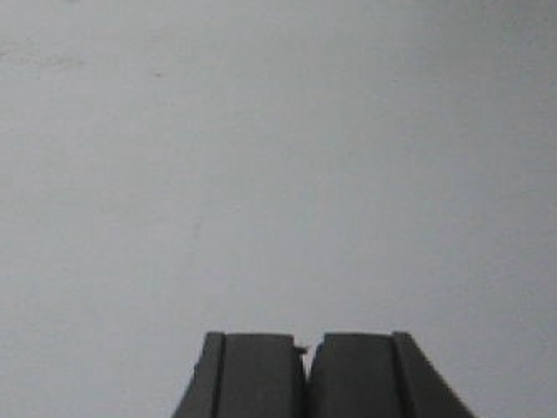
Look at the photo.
Question: I want to know how far the surface at <196, 400> is from the surface at <39, 137>.
Answer: 6.4 feet

Question: Check which of the surface at <39, 137> and the surface at <196, 400> is farther from the camera.
Answer: The surface at <39, 137>

Question: Please report how much more distance separates the camera from the surface at <276, 29> than from the surface at <34, 361>.
Answer: 4.0 feet

Question: For my depth test, please say which of the surface at <214, 234> and the surface at <218, 101> is the farther object.
Answer: The surface at <218, 101>

